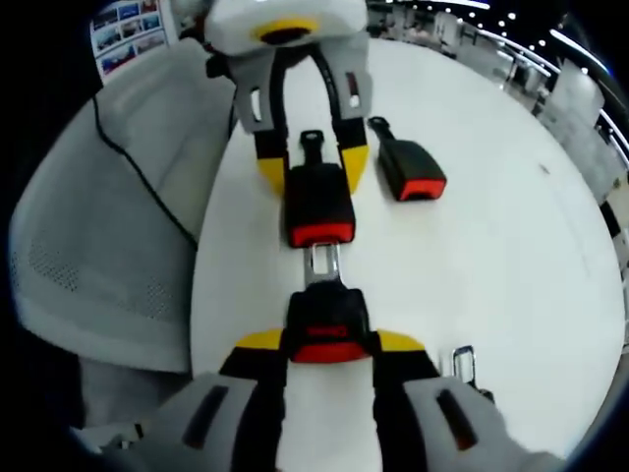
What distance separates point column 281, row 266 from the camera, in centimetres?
It's roughly 15.8 centimetres from the lens.
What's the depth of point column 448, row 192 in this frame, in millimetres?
190 millimetres, roughly.
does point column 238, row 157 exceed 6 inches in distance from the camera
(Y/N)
Y
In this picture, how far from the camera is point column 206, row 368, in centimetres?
Point column 206, row 368 sits about 11.9 centimetres away.
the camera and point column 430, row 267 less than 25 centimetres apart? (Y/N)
Y
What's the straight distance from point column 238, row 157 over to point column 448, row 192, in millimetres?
246 millimetres or so.
